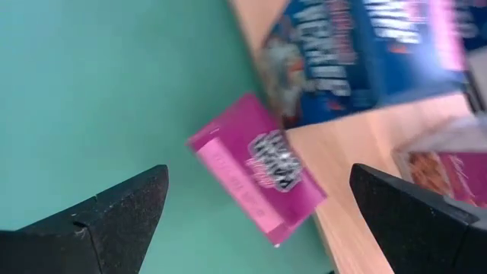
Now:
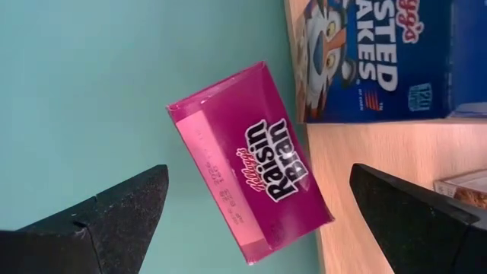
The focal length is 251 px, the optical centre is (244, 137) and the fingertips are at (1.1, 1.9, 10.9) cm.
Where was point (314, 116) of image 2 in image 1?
[295, 121]
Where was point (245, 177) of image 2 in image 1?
[258, 180]
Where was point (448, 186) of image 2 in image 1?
[403, 153]
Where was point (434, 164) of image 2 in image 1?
[389, 139]
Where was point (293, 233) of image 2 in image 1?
[302, 212]
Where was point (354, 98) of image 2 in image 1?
[319, 104]
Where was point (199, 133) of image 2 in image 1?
[217, 155]
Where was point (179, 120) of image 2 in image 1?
[200, 148]
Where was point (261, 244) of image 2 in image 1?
[281, 228]
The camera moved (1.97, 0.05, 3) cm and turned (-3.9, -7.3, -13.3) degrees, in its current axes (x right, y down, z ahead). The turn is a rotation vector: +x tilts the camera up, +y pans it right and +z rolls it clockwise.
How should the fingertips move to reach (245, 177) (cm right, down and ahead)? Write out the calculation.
In image 1: (258, 180)
Lens distortion: small
Without the rotation = (258, 180) rotated by (3.9, 7.3, 13.3) degrees = (282, 169)
Parallax in x = 282 - 245 = 37 px
Pixels from centre = 282 - 244 = 38 px
Depth = (focal length · move right - pixels from centre · move ahead) / parallax = (251 · 1.97 - 38 · 3) / 37 = (494.47 - 114) / 37 = 380.47 / 37 = 10.3 cm
Right of the camera = (x - centre x) · depth / focal length = (245 - 244) · 10.3 / 251 = 0.0 cm
Down from the camera = (y - centre y) · depth / focal length = (177 - 137) · 10.3 / 251 = 1.6 cm
Offset = (right, down, depth) - fingertips = (0.0, 1.6, 10.3) - (1.1, 1.9, 10.9) = (-1.1, -0.3, -0.6) cm
Is that point where the fingertips would close? yes
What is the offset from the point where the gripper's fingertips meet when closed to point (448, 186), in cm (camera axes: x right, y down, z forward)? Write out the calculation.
In image 1: (403, 153)
Lens distortion: small
Without the rotation = (403, 153) rotated by (3.9, 7.3, 13.3) degrees = (443, 180)
Parallax in y = 180 - 186 = -6 px, too small to triangulate
Depth ≈ 18.4 cm
Right of the camera ≈ 15.2 cm
Down from the camera ≈ 3.6 cm
Offset = (right, down, depth) - fingertips = (15.2, 3.6, 18.4) - (1.1, 1.9, 10.9) = (14.1, 1.7, 7.5) cm
Is that point where the fingertips would close? no
